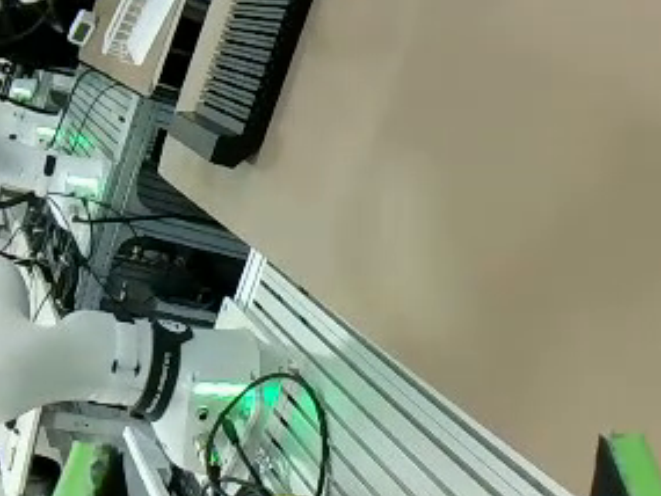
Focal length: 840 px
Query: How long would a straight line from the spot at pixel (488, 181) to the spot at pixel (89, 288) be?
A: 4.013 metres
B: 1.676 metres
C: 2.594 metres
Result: B
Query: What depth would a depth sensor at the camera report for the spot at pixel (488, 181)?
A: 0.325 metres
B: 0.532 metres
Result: B
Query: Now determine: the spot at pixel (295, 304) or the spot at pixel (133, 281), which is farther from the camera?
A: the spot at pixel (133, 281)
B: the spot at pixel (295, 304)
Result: A
